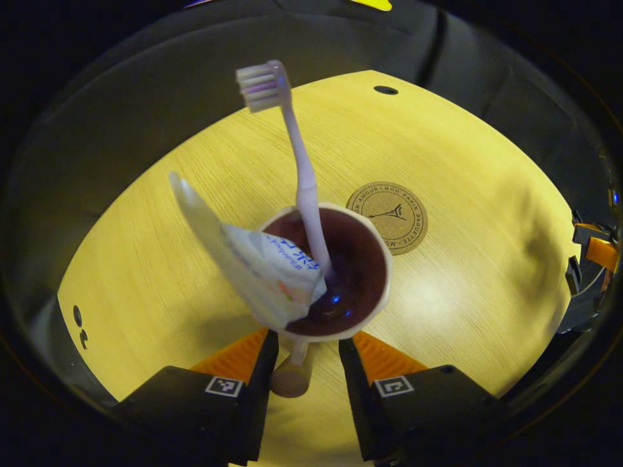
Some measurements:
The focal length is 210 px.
Question: What's the 3D distance the spot at (402, 371) to the spot at (137, 249)? Answer in centimeters. A rough figure will do. Use a full sentence.
Answer: Taking depth into account, the spot at (402, 371) and the spot at (137, 249) are 33 cm apart.

Question: Please tell me the depth of the spot at (271, 153) as seen from the camera. Answer in centimeters. A rough figure will do. Use a full sentence.
Answer: Seen from the camera, the spot at (271, 153) lies at a depth of 26 cm.

Question: Which one is deeper in the image, the spot at (402, 371) or the spot at (414, 316)? Use a full sentence.
Answer: Of the spot at (414, 316) and the spot at (402, 371), the more remote from the camera is the spot at (414, 316).

Question: From this vantage point, how far off is the spot at (371, 204)? Answer in centimeters. A rough figure will do. Use a full sentence.
Answer: Relative to the camera, the spot at (371, 204) sits at a depth of 22 cm.

Question: The spot at (137, 249) — depth? Answer in centimeters. A rough figure will do. Use a full sentence.
Answer: Seen from the camera, the spot at (137, 249) lies at a depth of 21 cm.

Question: How far from the camera would you say the spot at (379, 335) is? Answer in centimeters. A rough figure will do. Use a full sentence.
Answer: The spot at (379, 335) appears at a camera distance of 17 cm.

